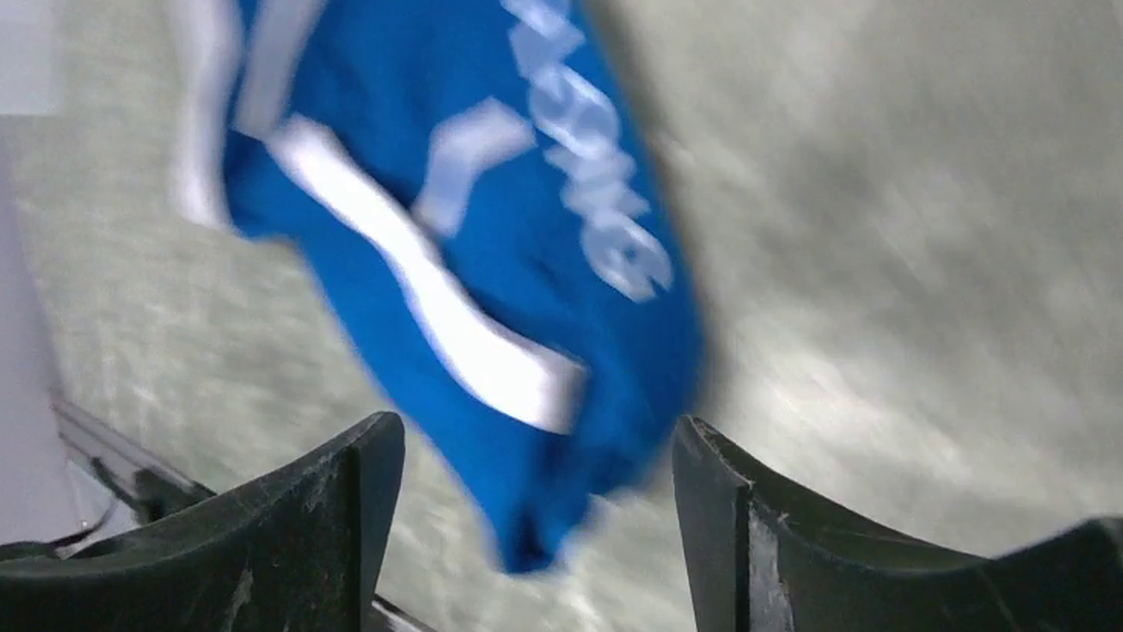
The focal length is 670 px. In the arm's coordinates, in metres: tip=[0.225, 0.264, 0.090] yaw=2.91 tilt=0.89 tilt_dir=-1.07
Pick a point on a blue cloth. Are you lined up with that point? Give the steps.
Blue cloth: pixel (450, 81)
Going straight down, the gripper lands at: (633, 388)
Gap right in the image ≈ -0.077 m
Gap up in the image ≈ 0.084 m
Image right, in the arm's axes = (cos(yaw), sin(yaw)) = (cos(2.91), sin(2.91)) = (-0.973, 0.230)
Image up, in the arm's axes = (-sin(yaw), cos(yaw)) = (-0.230, -0.973)
Move = gap right · image right + gap up · image up = -0.077 · (-0.973, 0.230) + 0.084 · (-0.230, -0.973) = (0.056, -0.099) m
New position = tip + move = (0.225, 0.264) + (0.056, -0.099) = (0.281, 0.165) m
Distance to move = √(0.056² + (-0.099)²) = 0.114 m
Lined up (within 0.02 m)? 0.114 ≥ 0.02, so no
